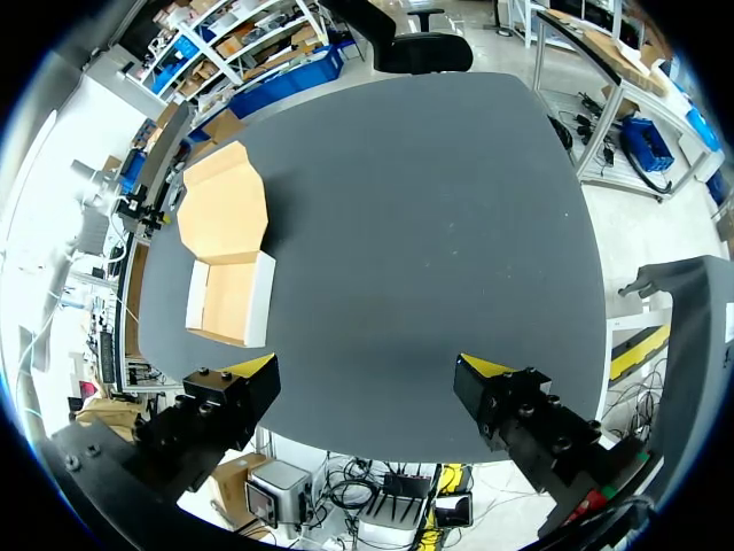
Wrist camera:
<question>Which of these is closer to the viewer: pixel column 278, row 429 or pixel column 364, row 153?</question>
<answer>pixel column 278, row 429</answer>
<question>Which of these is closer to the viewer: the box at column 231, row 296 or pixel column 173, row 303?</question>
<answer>the box at column 231, row 296</answer>
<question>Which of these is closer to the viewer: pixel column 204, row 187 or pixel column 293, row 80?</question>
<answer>pixel column 204, row 187</answer>
